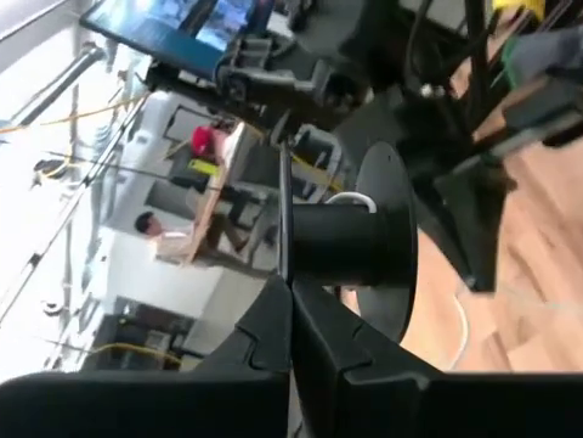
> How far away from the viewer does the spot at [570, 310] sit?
42.6 centimeters.
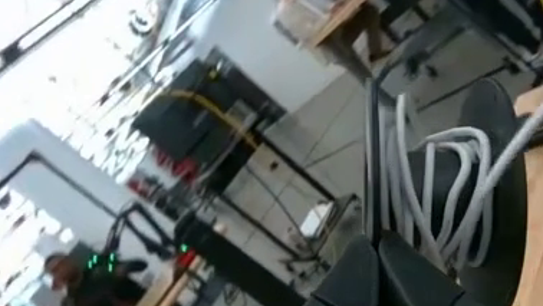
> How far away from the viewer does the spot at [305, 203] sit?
351.5 centimeters.
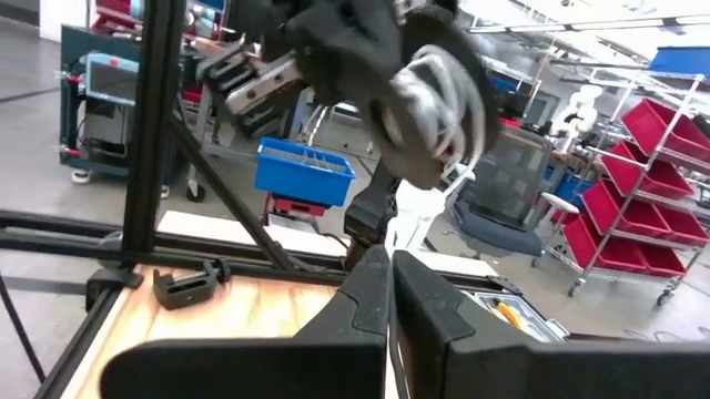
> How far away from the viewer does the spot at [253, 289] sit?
55.3 centimeters.
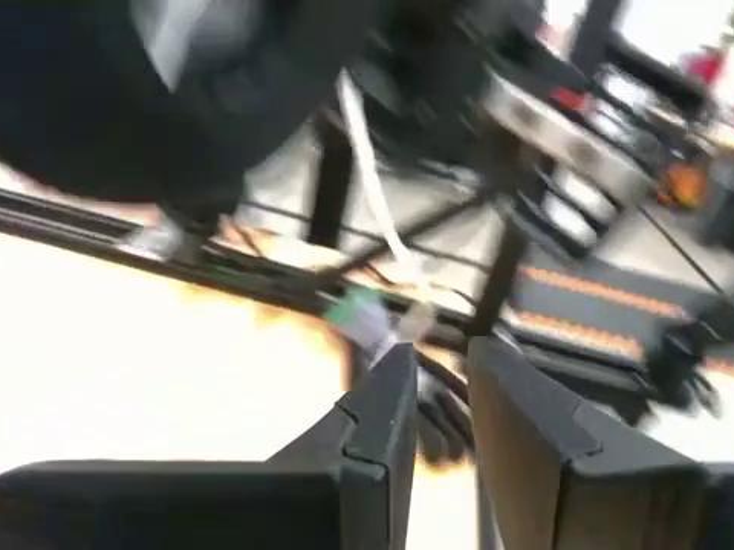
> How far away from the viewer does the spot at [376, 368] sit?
8.7 centimeters.
